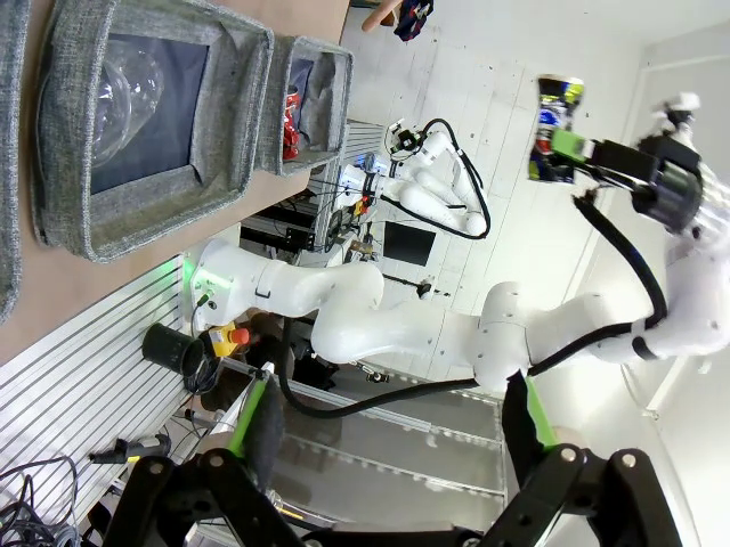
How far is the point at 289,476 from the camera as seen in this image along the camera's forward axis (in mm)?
2756

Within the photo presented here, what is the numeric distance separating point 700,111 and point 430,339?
2.59 meters

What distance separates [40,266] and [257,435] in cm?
32.3

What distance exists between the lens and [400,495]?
2828 millimetres

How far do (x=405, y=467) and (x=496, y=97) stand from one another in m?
3.14

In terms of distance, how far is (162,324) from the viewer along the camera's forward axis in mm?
765

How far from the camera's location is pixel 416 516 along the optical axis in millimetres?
2672

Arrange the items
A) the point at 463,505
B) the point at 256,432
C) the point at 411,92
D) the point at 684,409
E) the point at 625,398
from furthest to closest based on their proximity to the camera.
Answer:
the point at 411,92
the point at 463,505
the point at 625,398
the point at 684,409
the point at 256,432

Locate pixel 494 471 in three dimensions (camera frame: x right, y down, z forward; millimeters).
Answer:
(1087, 1653, 3213)

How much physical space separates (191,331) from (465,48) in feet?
10.53

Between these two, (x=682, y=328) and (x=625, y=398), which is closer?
(x=682, y=328)

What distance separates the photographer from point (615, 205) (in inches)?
118.88

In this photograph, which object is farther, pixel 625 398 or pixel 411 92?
pixel 411 92

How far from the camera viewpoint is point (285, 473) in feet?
9.10

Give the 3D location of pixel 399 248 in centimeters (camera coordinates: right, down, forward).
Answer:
(22.0, -22.2, 292.4)

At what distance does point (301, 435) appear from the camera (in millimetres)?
3150

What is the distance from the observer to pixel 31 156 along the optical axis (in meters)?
0.24

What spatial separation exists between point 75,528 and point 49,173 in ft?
2.18

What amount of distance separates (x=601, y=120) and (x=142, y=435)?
376.1 cm

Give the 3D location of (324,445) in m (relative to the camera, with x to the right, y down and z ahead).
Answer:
(-0.353, 1.313, 3.114)

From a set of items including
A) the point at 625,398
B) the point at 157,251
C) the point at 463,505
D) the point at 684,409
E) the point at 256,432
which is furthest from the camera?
the point at 463,505

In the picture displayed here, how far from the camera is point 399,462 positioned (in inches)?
123.00
